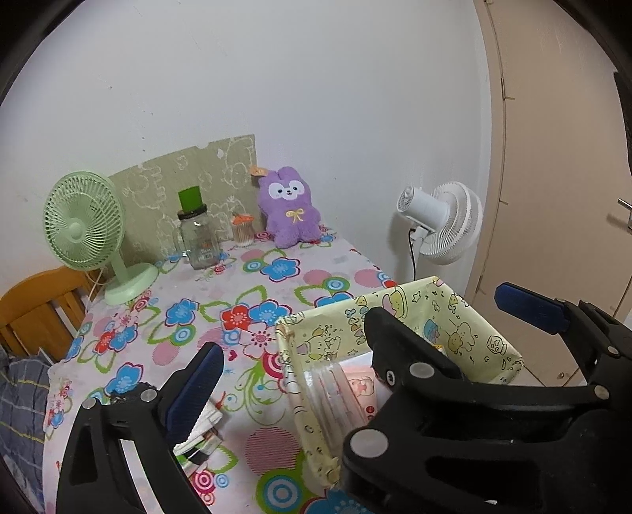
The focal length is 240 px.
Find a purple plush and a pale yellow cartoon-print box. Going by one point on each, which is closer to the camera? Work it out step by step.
Purple plush: at (284, 195), depth ≈ 56.7 cm
Pale yellow cartoon-print box: at (328, 332), depth ≈ 24.9 cm
Compare the depths: 24.9 < 56.7
Closer: pale yellow cartoon-print box
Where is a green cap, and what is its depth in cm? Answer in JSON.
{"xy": [189, 197], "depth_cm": 45.5}
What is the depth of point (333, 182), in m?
0.705
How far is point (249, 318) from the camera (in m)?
0.379
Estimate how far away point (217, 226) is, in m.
0.634
